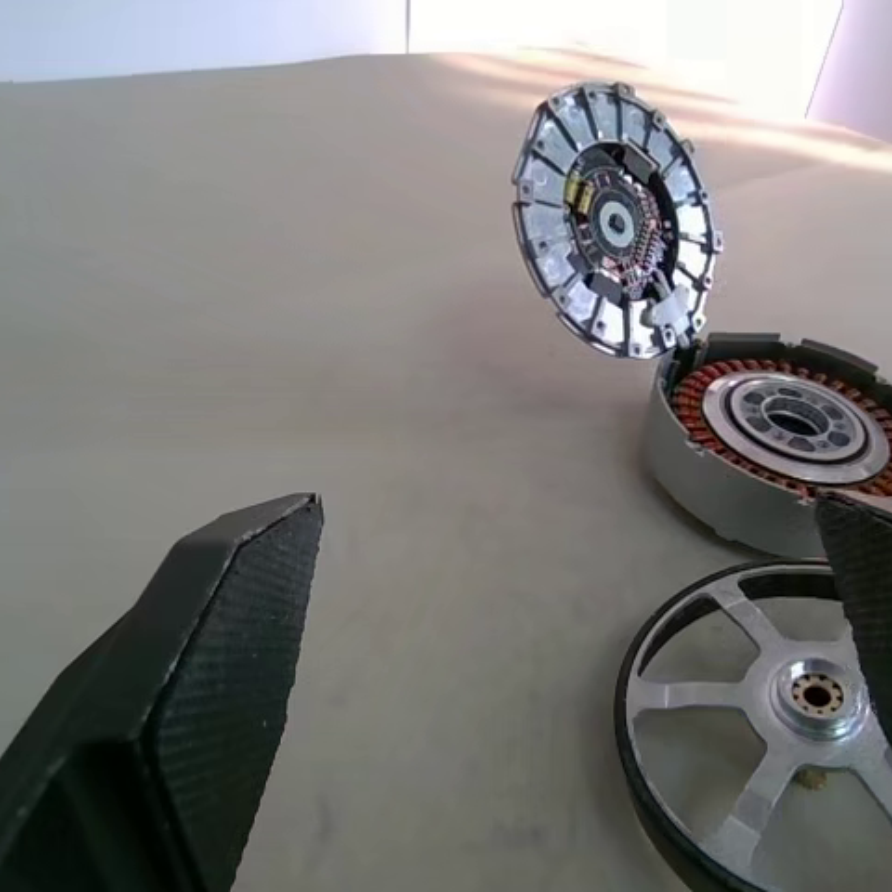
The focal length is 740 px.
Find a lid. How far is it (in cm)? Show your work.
Location: (619, 240)
Opposite edges: (569, 88), (657, 353)
Apparent span = √((657 - 569)² + (353 - 88)²) = 279 px
Physical span ≈ 9.0 cm
Depth = focal length · physical span / apparent span = 740 · 9.0 / 279 = 23.9 cm
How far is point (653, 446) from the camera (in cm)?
23.4
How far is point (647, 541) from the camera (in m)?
0.226
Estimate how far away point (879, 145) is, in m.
0.659
